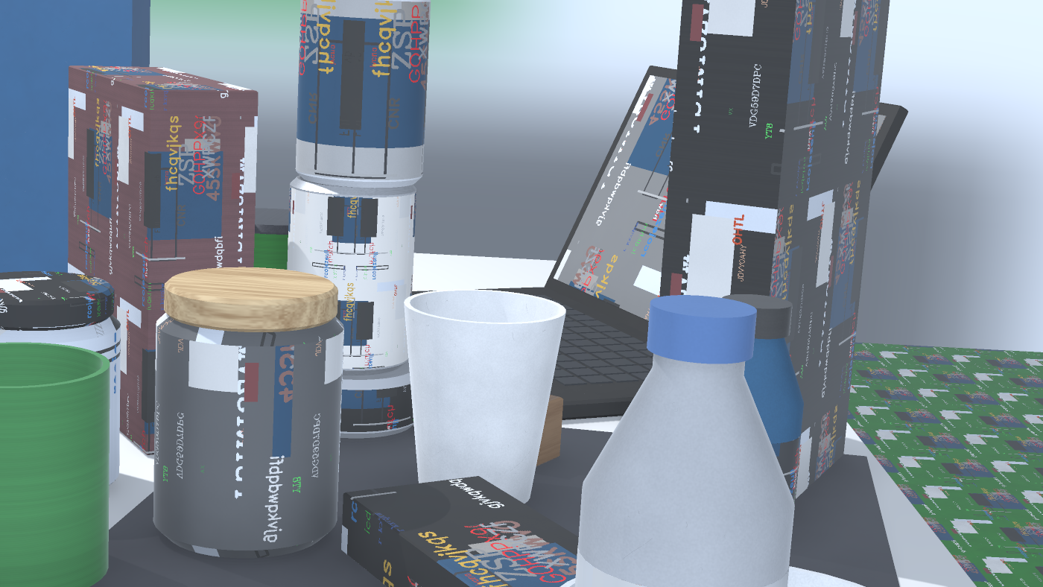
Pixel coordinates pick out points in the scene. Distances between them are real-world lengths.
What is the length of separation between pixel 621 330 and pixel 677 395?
2.490 feet

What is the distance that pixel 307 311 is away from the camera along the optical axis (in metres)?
0.728

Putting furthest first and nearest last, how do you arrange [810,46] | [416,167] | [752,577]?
[416,167] > [810,46] > [752,577]

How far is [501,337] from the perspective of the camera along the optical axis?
0.794 meters

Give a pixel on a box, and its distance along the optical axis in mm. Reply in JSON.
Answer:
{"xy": [156, 200], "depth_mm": 855}

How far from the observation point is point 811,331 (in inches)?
33.54

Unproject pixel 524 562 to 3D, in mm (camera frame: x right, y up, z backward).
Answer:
(1, -112, -676)

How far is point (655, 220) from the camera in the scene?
1248 millimetres

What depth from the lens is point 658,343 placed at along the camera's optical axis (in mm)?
449

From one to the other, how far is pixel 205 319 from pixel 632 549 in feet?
1.082

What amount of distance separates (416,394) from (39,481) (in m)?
0.215

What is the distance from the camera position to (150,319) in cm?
86.6

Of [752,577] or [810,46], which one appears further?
[810,46]

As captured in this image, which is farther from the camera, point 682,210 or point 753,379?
point 682,210

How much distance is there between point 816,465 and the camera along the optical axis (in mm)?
902

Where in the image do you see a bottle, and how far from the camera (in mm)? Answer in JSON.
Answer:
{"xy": [689, 465], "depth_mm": 440}

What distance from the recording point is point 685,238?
786mm

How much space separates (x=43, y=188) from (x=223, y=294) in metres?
2.360

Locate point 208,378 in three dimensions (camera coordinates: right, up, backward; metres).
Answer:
(-0.139, -0.038, -0.719)
